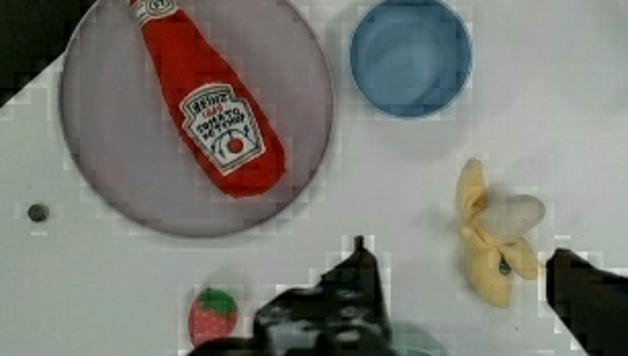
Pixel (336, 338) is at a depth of 11cm.
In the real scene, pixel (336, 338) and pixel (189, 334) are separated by 53cm, point to point.
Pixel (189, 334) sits 61cm from the camera.
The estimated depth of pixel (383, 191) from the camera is 60cm.
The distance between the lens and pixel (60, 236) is 61cm.
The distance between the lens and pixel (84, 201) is 61cm.
